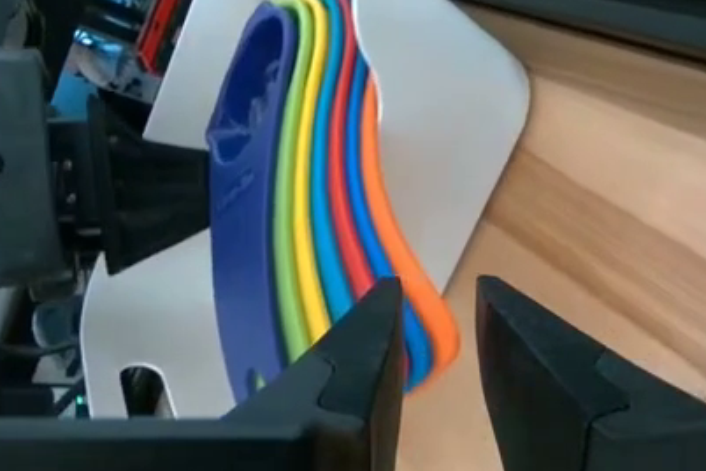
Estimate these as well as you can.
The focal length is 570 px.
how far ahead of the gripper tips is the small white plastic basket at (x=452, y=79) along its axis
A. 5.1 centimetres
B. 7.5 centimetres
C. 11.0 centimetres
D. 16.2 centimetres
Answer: B
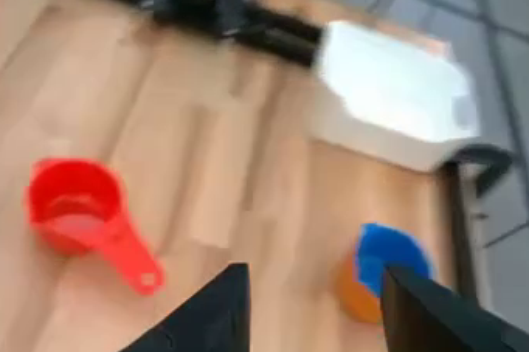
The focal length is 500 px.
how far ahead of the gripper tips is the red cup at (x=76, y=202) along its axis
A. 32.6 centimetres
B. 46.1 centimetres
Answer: A
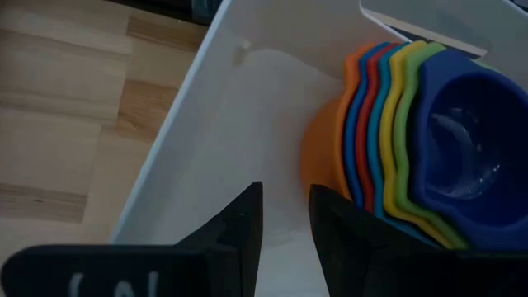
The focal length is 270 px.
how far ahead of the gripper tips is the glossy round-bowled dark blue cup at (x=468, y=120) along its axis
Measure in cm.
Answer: 1.0 centimetres
